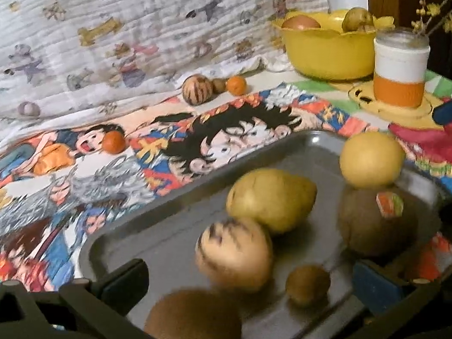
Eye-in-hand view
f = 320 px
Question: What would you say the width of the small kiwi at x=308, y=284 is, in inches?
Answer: About 1.2 inches.

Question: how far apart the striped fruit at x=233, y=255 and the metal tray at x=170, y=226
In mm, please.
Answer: Close to 109 millimetres.

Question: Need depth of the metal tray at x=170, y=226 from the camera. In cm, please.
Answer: Roughly 28.8 centimetres.

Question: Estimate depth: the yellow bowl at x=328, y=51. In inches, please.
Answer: Close to 17.8 inches.

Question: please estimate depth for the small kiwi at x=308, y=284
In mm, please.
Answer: It's roughly 197 millimetres from the lens.

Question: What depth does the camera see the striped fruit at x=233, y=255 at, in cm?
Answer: It's about 20.0 centimetres away.

